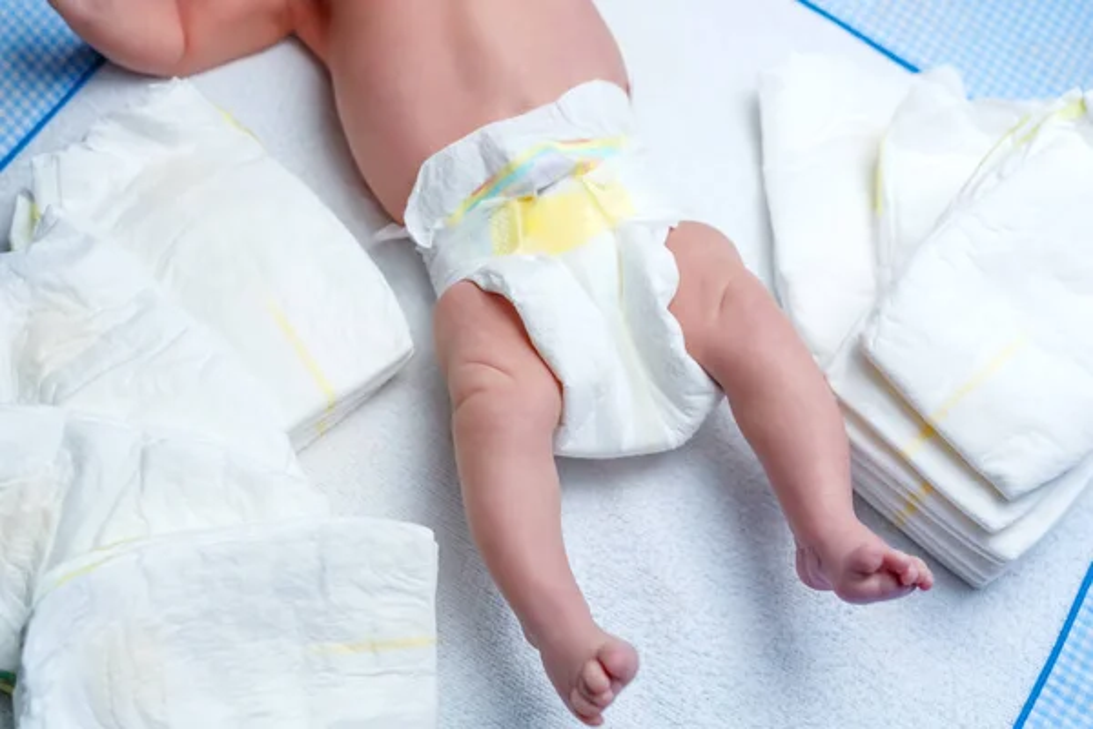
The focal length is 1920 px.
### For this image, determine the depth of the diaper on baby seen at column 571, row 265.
90.6 cm

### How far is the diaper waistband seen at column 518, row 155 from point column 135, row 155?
19.0 cm

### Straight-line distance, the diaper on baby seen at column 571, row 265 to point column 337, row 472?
14.9 cm

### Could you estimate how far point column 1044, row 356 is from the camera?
89.0 cm

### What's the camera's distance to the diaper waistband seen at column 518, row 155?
91.7 cm

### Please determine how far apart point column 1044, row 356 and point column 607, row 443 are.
20.7 cm

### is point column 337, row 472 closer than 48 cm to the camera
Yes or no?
no

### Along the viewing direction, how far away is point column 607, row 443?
89.3 cm

